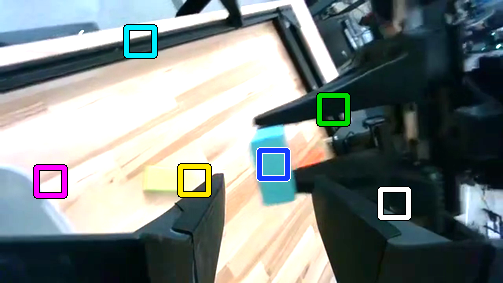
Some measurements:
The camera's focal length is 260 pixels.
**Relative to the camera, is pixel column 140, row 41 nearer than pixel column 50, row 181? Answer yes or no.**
No.

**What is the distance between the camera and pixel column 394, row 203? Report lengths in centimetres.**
12.5 centimetres.

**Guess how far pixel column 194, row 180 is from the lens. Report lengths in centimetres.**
37.6 centimetres.

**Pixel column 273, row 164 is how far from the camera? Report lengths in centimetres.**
10.8 centimetres.

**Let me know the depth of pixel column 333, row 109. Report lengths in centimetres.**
12.1 centimetres.

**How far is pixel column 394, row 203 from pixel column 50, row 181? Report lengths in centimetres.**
31.7 centimetres.

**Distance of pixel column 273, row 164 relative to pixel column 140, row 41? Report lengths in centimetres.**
33.6 centimetres.

